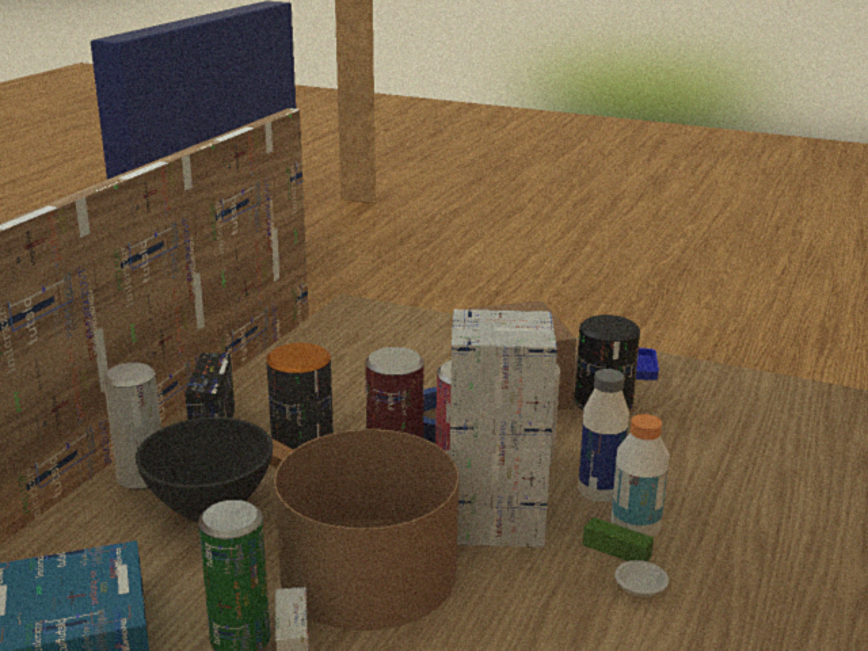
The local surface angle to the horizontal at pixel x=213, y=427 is 75°.
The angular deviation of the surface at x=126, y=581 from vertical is 90°.
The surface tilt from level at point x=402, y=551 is 90°.
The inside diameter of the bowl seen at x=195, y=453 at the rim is 0.13 metres.
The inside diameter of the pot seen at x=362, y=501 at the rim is 0.17 metres.
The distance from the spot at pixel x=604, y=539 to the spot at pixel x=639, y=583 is 0.06 metres.
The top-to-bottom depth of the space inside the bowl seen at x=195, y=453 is 0.06 metres.
